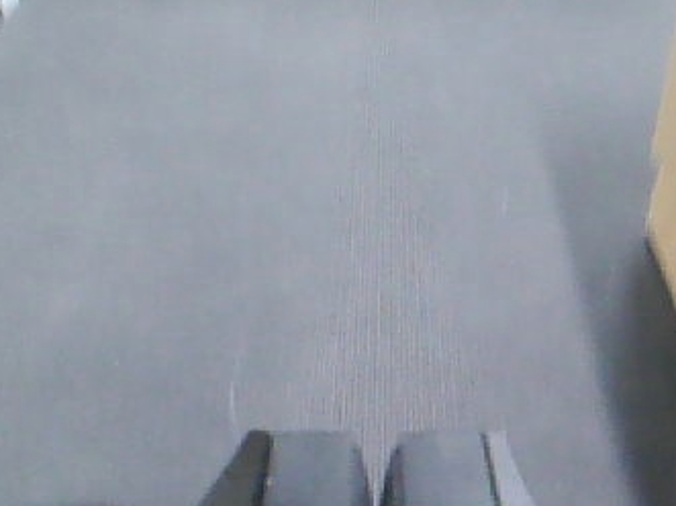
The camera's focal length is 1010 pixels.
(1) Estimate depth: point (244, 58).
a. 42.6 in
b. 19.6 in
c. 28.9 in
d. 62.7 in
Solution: c.
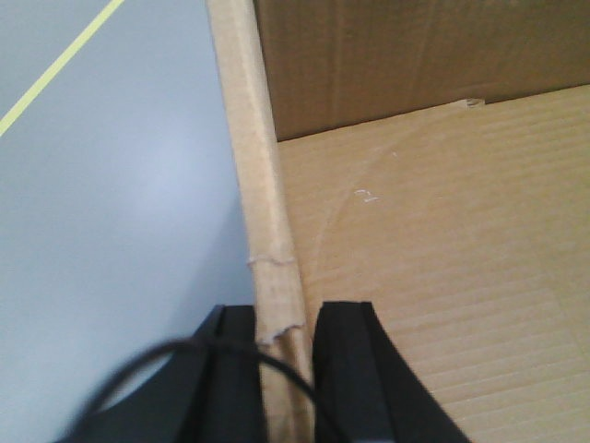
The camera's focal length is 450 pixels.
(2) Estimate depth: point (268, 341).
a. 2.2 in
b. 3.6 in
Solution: b.
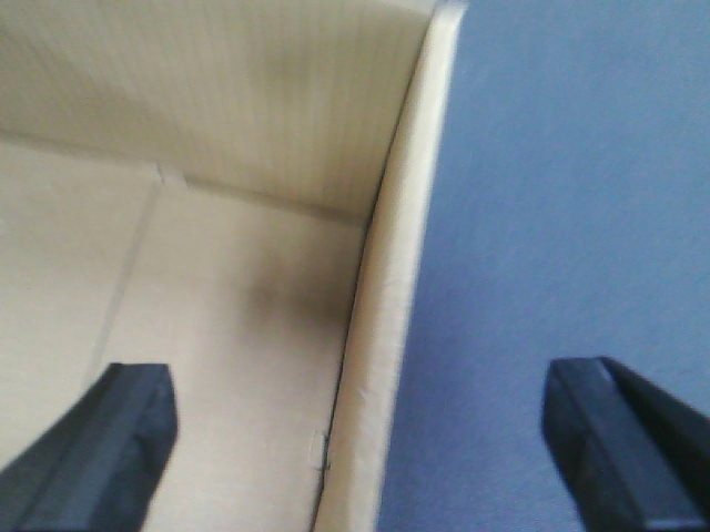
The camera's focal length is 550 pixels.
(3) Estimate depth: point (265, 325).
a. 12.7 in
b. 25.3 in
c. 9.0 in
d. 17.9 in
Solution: a.
